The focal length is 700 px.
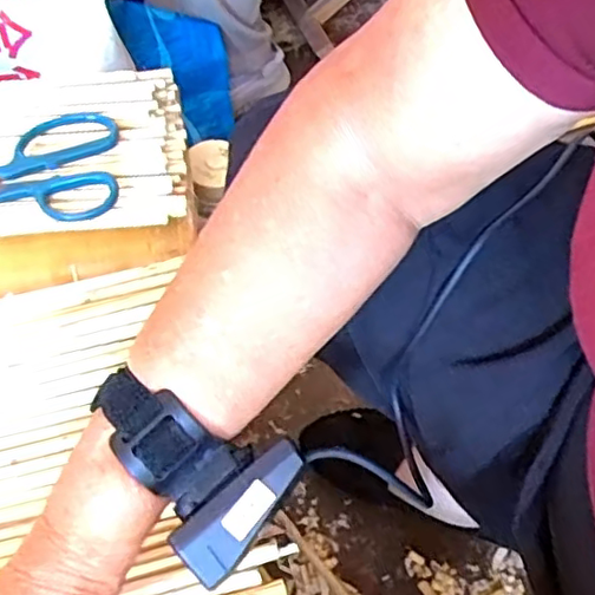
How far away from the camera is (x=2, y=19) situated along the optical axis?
24.64 inches

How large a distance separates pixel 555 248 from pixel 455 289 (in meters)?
0.059

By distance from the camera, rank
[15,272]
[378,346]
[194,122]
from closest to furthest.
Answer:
[378,346] < [15,272] < [194,122]

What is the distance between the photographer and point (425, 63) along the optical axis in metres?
0.250

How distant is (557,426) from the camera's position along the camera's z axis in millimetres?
369

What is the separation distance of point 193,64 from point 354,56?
1.862 ft

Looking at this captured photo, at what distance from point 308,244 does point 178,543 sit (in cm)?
14.1

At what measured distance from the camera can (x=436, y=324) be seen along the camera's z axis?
1.285ft

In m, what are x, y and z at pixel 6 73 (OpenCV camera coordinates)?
(-0.274, -0.211, 0.653)

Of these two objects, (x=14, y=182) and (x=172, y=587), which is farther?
(x=14, y=182)

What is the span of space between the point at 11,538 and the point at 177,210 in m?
0.254

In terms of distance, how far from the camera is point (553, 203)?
37.3cm

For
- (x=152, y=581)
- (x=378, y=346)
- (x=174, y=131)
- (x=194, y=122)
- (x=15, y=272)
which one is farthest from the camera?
(x=194, y=122)

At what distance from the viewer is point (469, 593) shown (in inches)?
25.21

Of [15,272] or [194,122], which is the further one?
[194,122]

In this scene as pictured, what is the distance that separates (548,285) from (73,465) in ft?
0.840

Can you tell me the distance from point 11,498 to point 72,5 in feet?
1.499

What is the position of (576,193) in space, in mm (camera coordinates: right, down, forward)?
(151, -56, 371)

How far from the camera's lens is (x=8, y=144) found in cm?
56.1

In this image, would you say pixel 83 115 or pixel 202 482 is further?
pixel 83 115

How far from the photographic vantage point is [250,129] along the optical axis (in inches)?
16.27

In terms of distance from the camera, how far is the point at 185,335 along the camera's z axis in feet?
0.998

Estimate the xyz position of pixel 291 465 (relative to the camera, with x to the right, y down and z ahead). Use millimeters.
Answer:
(-3, 76, 326)
